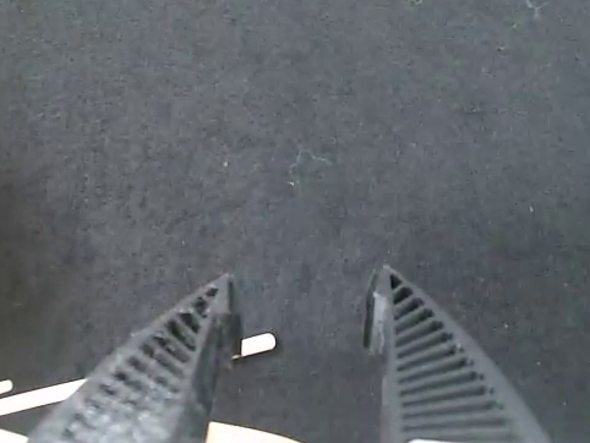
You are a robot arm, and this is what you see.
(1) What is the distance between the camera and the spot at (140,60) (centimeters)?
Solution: Roughly 23.5 centimeters
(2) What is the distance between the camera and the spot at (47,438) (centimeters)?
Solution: Roughly 8.4 centimeters
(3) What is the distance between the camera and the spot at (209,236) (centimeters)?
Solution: Roughly 20.8 centimeters
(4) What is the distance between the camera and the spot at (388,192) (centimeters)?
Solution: Roughly 20.5 centimeters
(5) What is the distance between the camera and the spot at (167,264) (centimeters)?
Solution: Roughly 20.7 centimeters
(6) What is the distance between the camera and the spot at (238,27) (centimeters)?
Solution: Roughly 23.3 centimeters
